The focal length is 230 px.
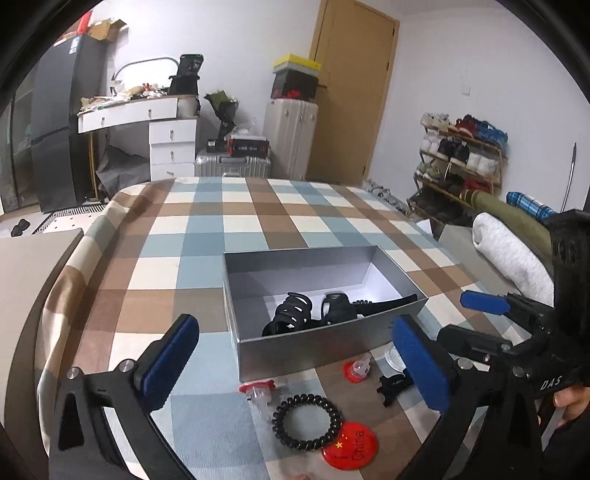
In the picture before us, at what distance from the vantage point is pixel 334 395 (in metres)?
0.17

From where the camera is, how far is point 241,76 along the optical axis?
4.679 feet

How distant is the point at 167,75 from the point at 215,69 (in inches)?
15.85

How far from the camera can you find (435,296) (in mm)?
304

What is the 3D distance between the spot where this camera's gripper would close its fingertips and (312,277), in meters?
0.12

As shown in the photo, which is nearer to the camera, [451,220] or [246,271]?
[246,271]

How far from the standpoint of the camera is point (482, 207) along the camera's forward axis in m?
0.35

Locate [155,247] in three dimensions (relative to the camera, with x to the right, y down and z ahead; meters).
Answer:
(-0.203, -0.007, 0.287)

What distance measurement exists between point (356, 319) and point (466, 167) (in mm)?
1507

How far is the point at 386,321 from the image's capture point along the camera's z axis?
0.18 m

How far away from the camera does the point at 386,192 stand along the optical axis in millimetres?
1977

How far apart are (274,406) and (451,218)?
1638 mm

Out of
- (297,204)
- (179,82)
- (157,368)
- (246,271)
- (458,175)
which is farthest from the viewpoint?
(458,175)

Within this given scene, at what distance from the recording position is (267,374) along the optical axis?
0.538 ft

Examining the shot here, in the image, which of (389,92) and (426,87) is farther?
(389,92)

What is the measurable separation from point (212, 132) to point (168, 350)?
78.85 inches

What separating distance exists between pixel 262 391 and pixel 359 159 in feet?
8.15

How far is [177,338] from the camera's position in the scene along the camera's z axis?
0.08 metres

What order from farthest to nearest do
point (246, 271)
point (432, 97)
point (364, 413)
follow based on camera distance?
point (432, 97) > point (246, 271) > point (364, 413)

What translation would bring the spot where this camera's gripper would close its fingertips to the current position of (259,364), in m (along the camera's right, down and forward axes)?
(-0.026, 0.047, 0.019)

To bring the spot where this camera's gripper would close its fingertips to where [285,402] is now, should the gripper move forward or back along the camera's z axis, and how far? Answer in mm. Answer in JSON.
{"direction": "forward", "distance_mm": 19}

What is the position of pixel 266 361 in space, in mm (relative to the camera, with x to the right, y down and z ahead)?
(-21, 79, 150)

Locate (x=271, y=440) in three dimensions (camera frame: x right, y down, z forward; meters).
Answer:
(-0.018, 0.139, 0.125)

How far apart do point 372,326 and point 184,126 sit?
158.9cm

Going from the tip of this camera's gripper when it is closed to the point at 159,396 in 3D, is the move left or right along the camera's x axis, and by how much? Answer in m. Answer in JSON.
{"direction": "left", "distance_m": 0.049}

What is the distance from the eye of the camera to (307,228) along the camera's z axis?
416 mm

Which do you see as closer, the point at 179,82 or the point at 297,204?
the point at 297,204
